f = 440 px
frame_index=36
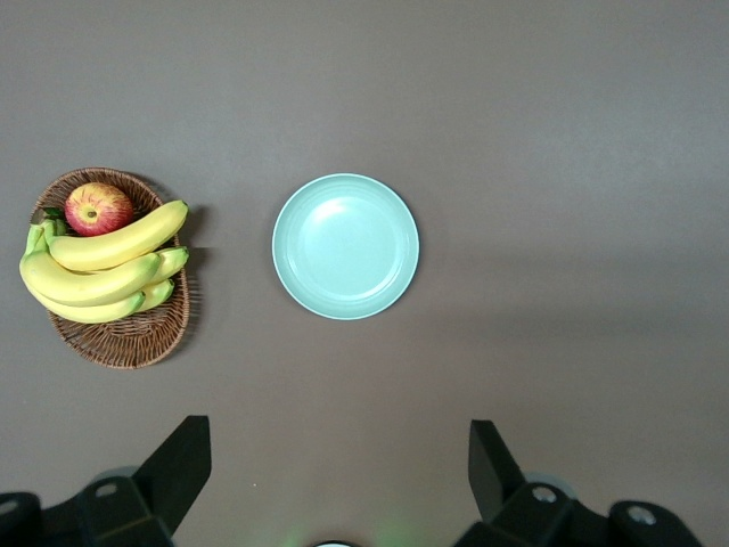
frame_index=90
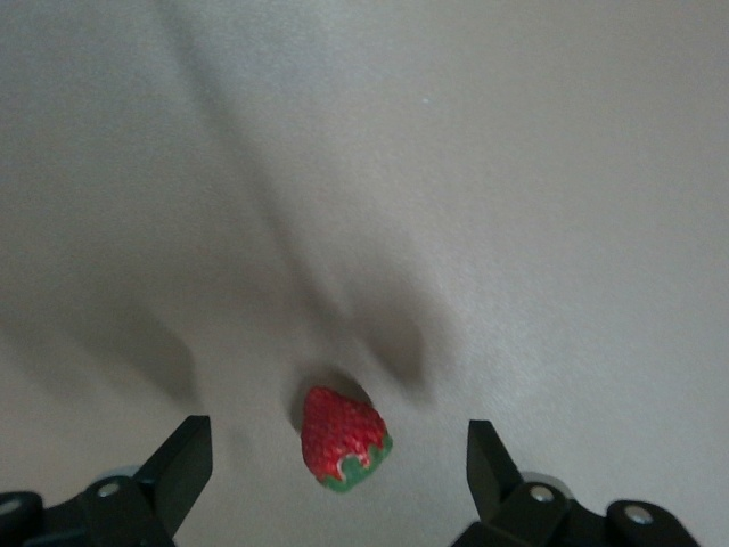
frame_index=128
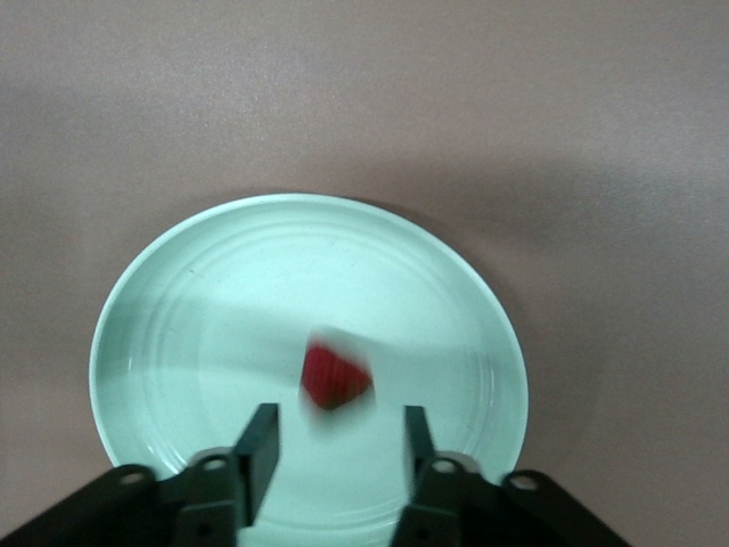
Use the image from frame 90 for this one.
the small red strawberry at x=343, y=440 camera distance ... 153mm
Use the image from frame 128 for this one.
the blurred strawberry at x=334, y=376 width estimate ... 33mm
